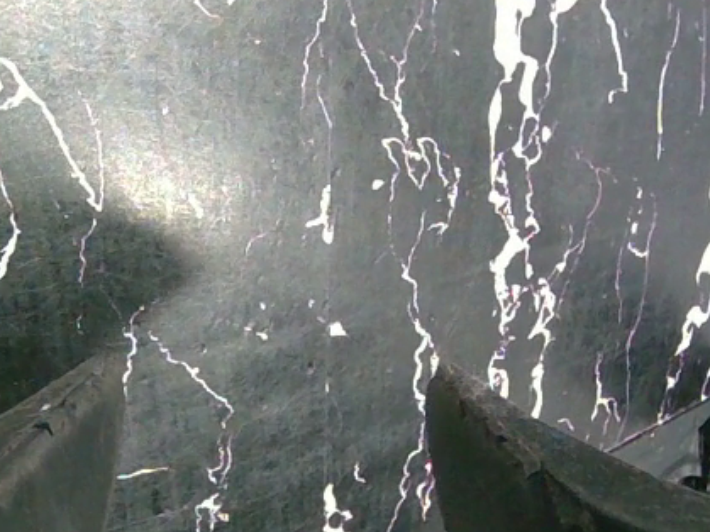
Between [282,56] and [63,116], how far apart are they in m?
0.056

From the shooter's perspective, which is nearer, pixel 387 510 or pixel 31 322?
pixel 31 322

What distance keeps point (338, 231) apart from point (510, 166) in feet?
0.232

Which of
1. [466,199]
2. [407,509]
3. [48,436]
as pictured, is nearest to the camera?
[48,436]

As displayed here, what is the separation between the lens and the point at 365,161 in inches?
7.98

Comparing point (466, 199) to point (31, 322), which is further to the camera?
point (466, 199)

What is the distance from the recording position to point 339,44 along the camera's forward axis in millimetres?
188

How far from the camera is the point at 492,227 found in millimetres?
244

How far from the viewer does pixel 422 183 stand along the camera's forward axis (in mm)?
219

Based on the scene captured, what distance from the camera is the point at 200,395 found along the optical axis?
18.8 cm

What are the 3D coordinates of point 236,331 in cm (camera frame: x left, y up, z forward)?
(3.1, -1.7, 19.0)

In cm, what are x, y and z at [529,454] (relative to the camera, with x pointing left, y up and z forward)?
(-2.2, -2.4, 9.6)

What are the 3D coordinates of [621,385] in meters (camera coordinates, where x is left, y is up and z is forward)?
(-0.114, -0.052, 0.326)

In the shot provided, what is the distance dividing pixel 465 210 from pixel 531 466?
14.9 centimetres

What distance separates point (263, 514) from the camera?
0.213m

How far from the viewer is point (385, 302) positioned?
222 millimetres

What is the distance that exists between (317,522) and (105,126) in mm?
141

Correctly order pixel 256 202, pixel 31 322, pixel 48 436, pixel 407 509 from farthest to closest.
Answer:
pixel 407 509 > pixel 256 202 > pixel 31 322 > pixel 48 436

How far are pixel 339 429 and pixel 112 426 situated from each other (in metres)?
0.098

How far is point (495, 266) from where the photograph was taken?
0.251 meters

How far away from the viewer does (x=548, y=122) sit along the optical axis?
0.813 feet

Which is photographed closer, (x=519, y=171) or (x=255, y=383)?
(x=255, y=383)

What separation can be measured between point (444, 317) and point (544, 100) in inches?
3.03
